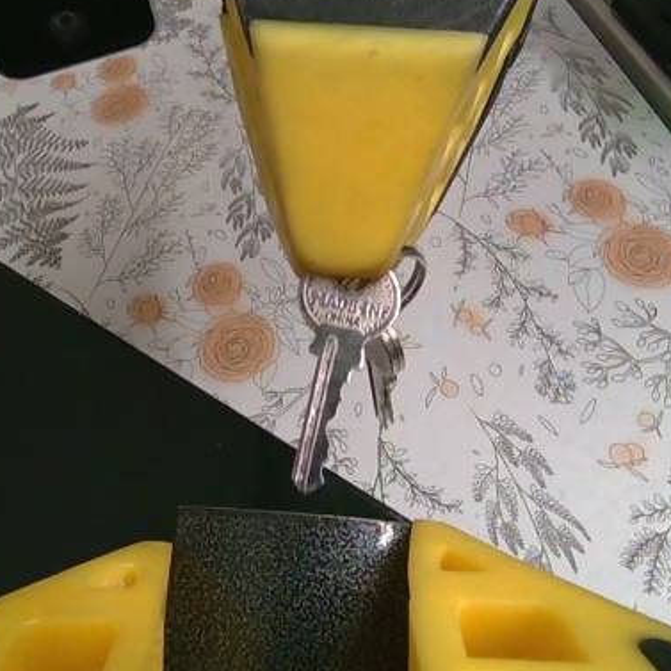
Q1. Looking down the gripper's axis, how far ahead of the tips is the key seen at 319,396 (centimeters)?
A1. 2.0

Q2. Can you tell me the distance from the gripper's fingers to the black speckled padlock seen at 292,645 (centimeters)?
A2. 1.3

